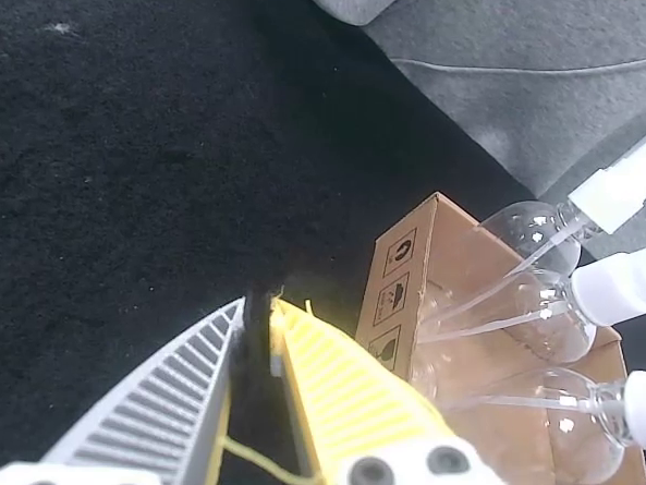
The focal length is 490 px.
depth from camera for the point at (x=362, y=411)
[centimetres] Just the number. 9.6
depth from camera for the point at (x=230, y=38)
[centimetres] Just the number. 31.2
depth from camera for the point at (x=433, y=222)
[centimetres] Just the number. 24.4
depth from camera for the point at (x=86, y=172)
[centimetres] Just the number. 20.8
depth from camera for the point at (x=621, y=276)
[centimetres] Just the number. 17.1
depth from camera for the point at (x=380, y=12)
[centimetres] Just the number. 39.4
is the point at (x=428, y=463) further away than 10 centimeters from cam Nope.
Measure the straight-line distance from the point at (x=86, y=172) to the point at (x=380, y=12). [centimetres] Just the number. 28.1
